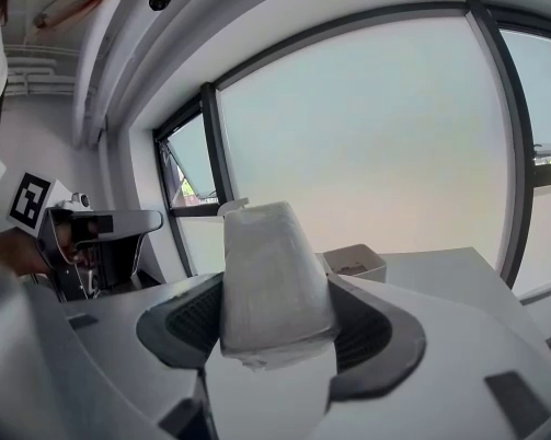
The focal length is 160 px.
> what depth is the spot at pixel column 378, row 252 at
[inches] No need to be exact. Return JSON.
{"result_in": 31}
> If I drew a straight line from the spot at pixel column 152, row 187 to the spot at pixel column 147, row 88, how long would it be (inches)? No need to be exact. Return JSON.
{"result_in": 37}
> Would the spot at pixel column 224, row 126 be farther from the viewpoint than the spot at pixel column 209, row 184? Return JSON.
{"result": false}
